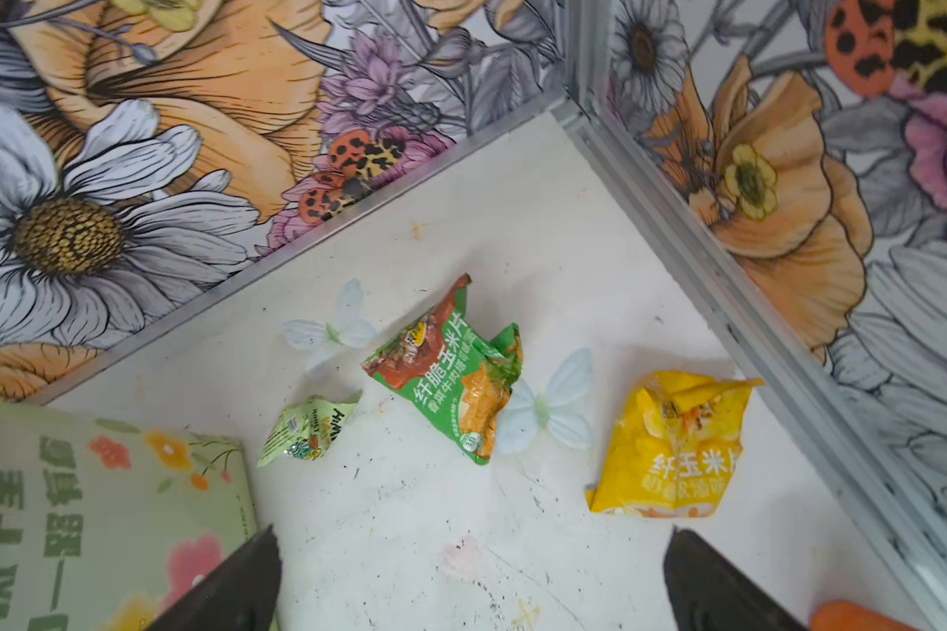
- If a tracker's offset is estimated x minus true x (rightward positive), and it put the estimate on the small green packet located at column 454, row 371 when the truth was the yellow packet located at column 673, row 455, is the offset positive or negative?
- negative
- Compared with panning right, does panning the camera left carry less or more chance of the yellow packet located at column 673, row 455 blocking the middle of the view?
- less
